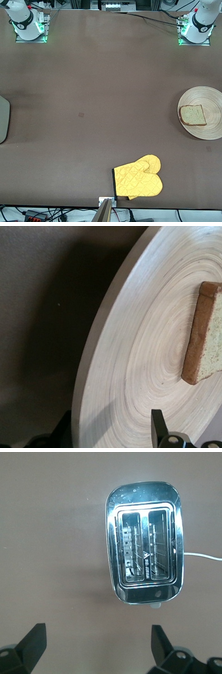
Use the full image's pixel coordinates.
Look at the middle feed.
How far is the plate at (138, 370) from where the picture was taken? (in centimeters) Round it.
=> It's 19 cm away.
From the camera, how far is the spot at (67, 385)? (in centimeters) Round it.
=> I'd say 16 cm.
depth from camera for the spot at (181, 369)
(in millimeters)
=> I'd estimate 253 mm.
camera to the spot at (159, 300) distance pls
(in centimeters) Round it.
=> Approximately 17 cm.
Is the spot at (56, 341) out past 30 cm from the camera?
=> No
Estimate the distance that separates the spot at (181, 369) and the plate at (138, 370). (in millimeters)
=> My estimate is 88 mm.
